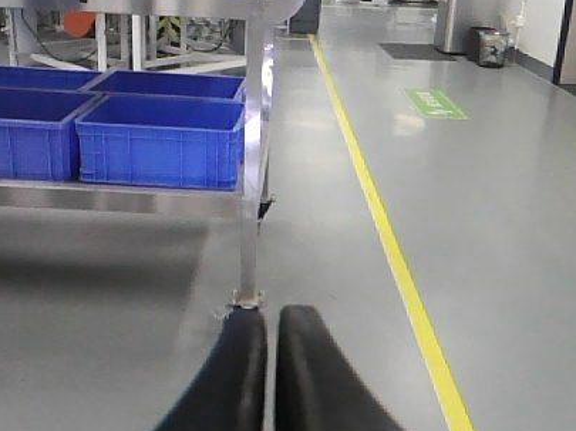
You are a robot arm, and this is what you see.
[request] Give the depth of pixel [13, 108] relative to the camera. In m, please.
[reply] 2.00
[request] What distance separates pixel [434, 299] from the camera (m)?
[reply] 2.10
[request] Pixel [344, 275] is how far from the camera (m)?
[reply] 2.20
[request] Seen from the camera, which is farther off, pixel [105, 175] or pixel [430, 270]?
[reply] pixel [430, 270]
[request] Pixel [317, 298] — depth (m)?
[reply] 2.06
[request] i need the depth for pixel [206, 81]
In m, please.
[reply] 2.12
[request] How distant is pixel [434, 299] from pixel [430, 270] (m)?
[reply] 0.18
